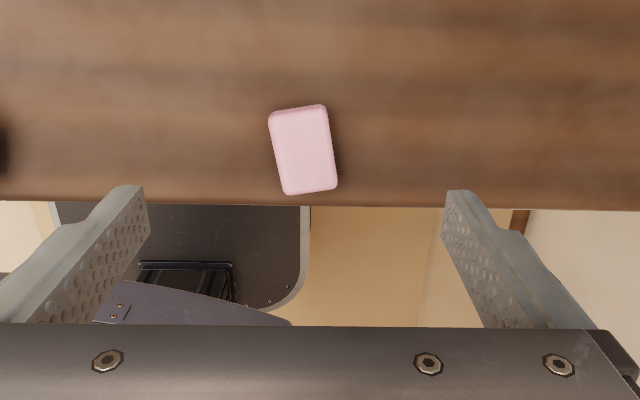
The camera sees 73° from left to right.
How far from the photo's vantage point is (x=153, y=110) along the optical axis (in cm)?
22.5

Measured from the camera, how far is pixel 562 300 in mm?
103

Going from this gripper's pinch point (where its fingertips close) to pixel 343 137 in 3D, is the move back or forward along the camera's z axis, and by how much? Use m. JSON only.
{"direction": "forward", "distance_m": 0.069}

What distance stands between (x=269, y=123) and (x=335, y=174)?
4.3 cm

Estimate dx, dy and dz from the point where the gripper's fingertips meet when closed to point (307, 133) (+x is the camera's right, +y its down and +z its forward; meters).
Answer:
(0.003, -0.037, 0.053)

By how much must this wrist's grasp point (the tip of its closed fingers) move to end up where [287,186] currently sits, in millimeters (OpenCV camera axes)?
(-8, -11, 66)

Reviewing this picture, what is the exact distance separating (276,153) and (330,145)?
0.03 m

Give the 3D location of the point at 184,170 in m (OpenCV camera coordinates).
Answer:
(-0.075, -0.016, 0.241)

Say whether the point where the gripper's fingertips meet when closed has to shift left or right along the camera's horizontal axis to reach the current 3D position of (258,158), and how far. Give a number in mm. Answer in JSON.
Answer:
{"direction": "left", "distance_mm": 25}

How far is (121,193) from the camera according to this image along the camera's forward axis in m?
0.15

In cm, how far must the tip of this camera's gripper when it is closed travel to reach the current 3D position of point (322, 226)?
94.3

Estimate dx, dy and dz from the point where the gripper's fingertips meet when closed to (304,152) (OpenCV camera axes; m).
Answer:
(0.001, -0.028, 0.058)

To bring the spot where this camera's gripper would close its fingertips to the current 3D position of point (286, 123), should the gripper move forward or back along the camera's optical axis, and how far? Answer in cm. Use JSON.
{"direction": "forward", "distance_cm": 5.1}

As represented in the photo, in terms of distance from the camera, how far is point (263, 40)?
210 millimetres

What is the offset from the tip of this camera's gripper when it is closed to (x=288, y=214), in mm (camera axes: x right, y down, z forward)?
(-49, 22, 637)

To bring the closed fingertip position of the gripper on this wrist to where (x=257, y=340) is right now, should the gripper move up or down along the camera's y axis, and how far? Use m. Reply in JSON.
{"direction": "down", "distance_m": 0.019}

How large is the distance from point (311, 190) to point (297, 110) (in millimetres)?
43

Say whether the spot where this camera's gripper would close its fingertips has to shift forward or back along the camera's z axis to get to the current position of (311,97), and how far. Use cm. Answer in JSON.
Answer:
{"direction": "forward", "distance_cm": 5.9}

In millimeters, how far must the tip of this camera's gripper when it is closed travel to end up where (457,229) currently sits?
58

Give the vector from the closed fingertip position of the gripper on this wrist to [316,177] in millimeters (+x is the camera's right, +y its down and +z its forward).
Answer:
(7, -16, 64)
